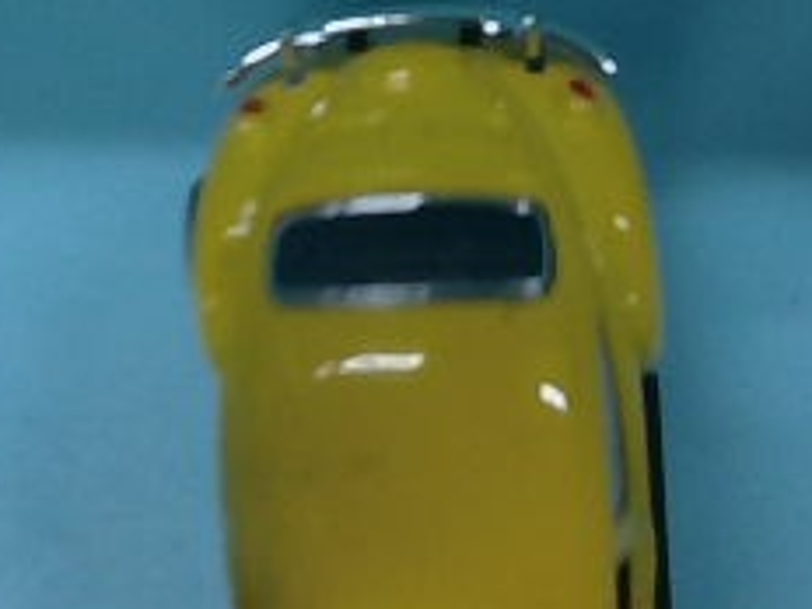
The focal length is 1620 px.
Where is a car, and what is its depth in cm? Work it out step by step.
Position in the image: (428, 285)
Edges: (226, 511), (659, 487)
Span in pixels = sqrt((659 - 226)^2 + (511 - 487)^2) = 434 px
True span: about 4.2 cm
Depth = focal length * true span / span in pixels = 1620 * 4.2 / 434 = 15.7 cm
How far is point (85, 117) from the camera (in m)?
0.200
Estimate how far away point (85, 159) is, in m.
0.201
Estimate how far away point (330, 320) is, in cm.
15.2
